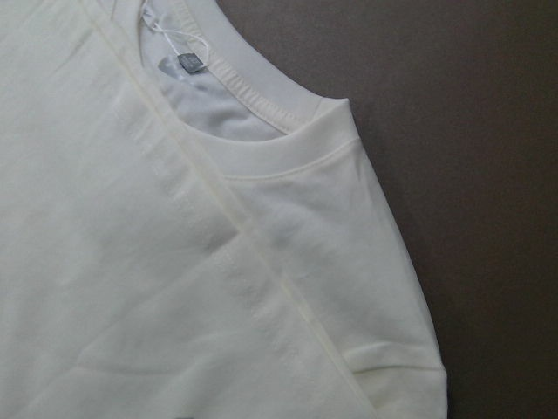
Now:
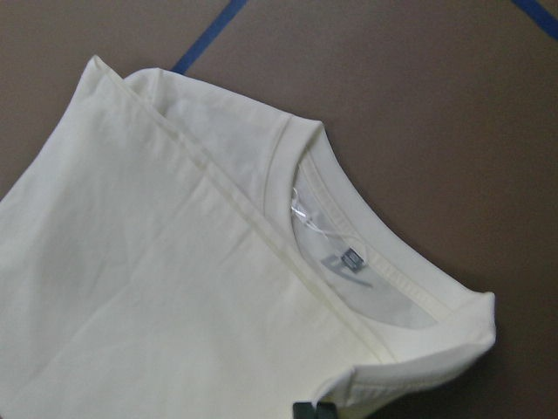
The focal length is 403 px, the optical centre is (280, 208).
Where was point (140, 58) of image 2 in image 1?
out of view
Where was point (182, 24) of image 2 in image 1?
out of view
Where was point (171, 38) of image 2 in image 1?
out of view
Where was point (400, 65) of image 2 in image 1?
out of view
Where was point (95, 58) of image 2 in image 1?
out of view
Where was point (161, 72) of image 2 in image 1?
out of view
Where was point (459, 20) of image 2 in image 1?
out of view
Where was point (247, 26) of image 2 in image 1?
out of view
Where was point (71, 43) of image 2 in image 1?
out of view
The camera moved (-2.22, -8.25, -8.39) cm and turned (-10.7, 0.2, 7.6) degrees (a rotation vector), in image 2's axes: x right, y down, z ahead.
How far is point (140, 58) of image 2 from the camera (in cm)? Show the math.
Match in image 1: out of view, so can't triangulate
Estimated depth ≈ 31.5 cm
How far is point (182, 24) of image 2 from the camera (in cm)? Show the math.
Match in image 1: out of view, so can't triangulate
Estimated depth ≈ 30.9 cm
